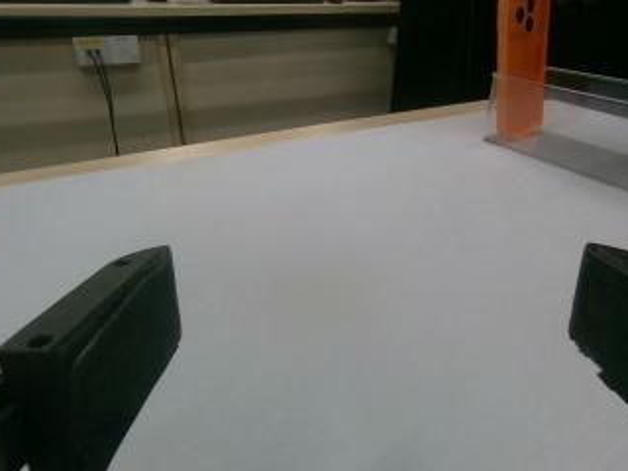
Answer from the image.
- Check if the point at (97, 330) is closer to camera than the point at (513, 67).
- Yes.
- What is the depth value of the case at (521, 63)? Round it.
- 0.45 metres.
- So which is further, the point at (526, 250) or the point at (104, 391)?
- The point at (526, 250).
